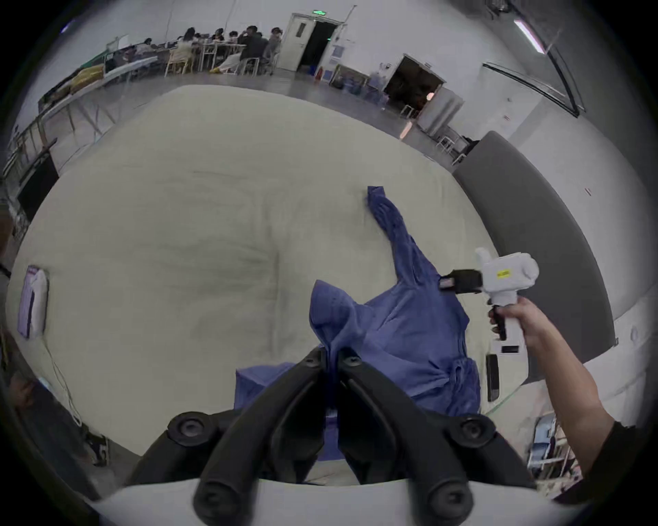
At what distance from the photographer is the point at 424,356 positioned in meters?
0.330

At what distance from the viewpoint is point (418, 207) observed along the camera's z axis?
62.6 cm

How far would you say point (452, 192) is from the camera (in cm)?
92.1

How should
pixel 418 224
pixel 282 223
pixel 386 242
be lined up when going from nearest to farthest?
pixel 282 223 → pixel 386 242 → pixel 418 224

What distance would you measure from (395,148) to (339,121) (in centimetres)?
33.4

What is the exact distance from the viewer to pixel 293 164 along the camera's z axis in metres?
0.482

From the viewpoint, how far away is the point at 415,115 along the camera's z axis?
5301mm

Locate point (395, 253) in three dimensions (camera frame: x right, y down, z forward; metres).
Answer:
(0.155, -0.024, 0.438)

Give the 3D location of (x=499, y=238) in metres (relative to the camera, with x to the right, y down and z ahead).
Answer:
(0.956, -0.142, 0.817)

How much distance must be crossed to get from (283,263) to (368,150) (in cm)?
67.9

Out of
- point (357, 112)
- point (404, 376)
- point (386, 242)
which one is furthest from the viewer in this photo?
point (357, 112)

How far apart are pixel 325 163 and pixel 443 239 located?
0.459 m

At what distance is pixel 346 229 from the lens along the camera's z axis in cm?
42.8

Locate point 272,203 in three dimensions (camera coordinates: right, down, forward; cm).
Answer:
(-12.0, -12.5, 38.6)

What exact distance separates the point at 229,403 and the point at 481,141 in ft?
5.703

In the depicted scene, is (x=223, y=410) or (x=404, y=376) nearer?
(x=223, y=410)

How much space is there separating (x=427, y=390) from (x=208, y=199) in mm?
570

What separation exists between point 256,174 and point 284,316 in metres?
0.339

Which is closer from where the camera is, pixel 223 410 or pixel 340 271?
pixel 223 410

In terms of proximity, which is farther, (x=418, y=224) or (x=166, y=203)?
(x=418, y=224)

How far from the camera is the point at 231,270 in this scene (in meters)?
0.288

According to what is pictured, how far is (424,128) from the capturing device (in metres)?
4.802

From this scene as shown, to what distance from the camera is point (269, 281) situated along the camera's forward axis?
30.4 cm
